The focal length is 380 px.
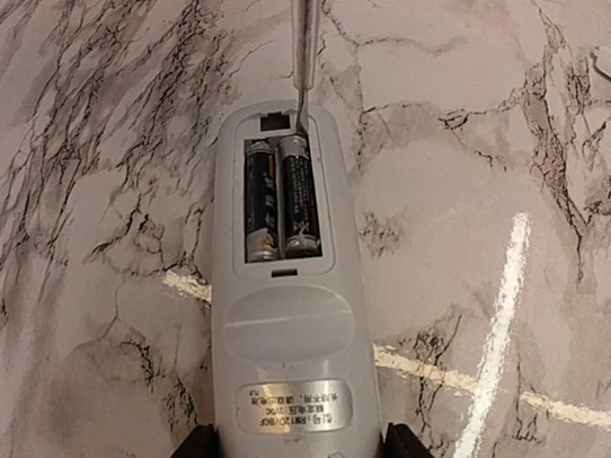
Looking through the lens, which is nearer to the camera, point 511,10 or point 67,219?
point 67,219

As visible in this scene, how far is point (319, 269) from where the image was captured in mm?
102

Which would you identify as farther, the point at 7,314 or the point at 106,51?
the point at 106,51

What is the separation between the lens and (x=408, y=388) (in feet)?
0.37

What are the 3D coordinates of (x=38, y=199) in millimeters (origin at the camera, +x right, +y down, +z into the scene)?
(-129, -16, 153)

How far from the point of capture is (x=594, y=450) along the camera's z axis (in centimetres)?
9.4

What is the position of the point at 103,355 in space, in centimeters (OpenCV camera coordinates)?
(-7.7, 4.7, 12.4)

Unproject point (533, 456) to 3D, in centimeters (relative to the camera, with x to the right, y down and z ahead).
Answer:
(7.9, 7.6, 9.8)

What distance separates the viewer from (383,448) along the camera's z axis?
85mm

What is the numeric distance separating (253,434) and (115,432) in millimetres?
71

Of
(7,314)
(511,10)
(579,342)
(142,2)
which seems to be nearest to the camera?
(579,342)

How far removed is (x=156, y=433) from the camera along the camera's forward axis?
113 millimetres

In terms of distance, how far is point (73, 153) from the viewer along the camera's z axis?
0.523 feet

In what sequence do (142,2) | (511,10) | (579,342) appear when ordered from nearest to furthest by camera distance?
(579,342), (511,10), (142,2)

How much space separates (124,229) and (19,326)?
0.07m

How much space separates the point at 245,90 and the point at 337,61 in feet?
0.14

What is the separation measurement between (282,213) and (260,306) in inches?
1.18

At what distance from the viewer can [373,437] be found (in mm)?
84

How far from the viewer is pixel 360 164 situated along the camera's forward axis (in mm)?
141

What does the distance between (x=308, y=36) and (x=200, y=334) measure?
0.330 feet

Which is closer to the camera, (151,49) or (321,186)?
(321,186)

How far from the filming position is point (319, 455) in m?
0.08

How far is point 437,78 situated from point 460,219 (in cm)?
6.7
